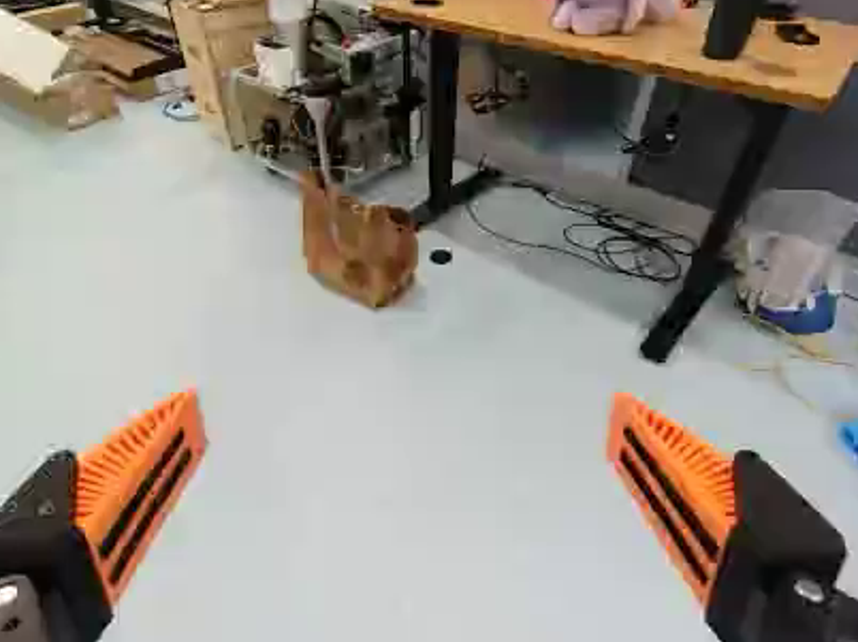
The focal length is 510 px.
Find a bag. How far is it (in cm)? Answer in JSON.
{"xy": [361, 248], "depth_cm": 140.3}
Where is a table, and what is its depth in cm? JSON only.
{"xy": [511, 18], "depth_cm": 121.2}
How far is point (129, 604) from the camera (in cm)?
88.2
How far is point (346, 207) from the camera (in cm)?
136.6
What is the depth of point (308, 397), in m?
1.23
